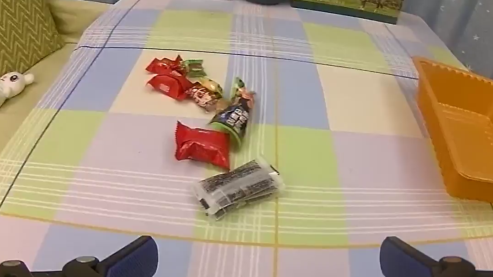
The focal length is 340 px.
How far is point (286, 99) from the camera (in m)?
0.49
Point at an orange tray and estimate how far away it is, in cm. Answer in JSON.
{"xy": [492, 154], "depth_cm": 47.2}
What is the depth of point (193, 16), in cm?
65.3
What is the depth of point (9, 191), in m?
0.30
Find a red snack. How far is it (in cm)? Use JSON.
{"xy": [195, 144], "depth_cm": 36.0}
